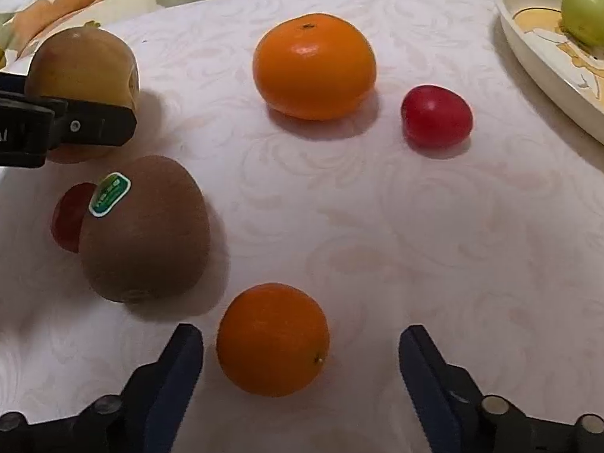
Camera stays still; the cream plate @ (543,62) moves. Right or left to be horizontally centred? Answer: Left.
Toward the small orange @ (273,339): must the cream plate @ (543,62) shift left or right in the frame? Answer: Left.
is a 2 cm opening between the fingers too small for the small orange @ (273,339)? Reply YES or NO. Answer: YES.
